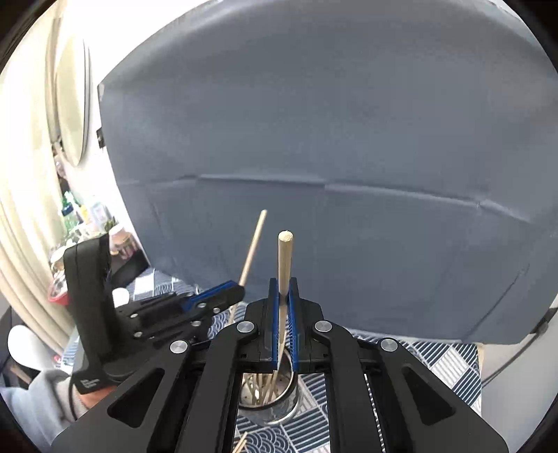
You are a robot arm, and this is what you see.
The range from the camera to the spot at pixel <461, 221> is 20.2cm.
The distance from the camera to the spot at pixel <321, 409> comes out to 27.5cm.
Straight-line distance, the spot at pixel <224, 156> to the spot at pixel <332, 301>: 31.0cm.
